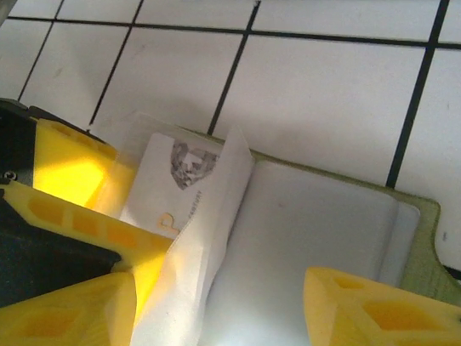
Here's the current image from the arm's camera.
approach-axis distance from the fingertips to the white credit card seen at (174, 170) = 8 centimetres
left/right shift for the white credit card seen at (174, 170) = left by 2 centimetres
